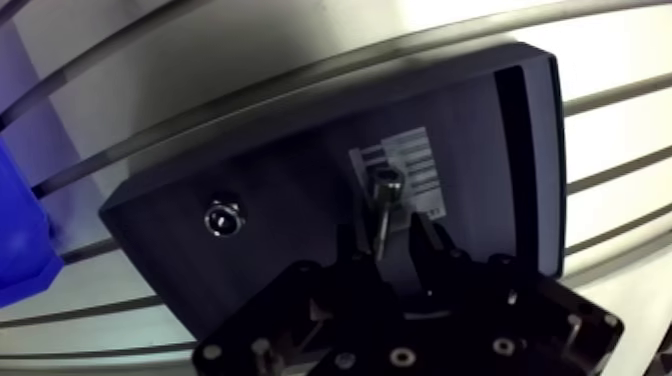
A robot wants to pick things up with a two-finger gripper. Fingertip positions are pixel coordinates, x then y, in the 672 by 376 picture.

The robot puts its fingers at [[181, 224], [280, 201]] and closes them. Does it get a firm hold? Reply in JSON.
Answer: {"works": true}

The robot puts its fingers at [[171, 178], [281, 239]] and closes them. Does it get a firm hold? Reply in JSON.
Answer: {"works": false, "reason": "blocked"}

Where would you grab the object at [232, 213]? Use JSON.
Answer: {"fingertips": [[191, 194], [265, 226]]}

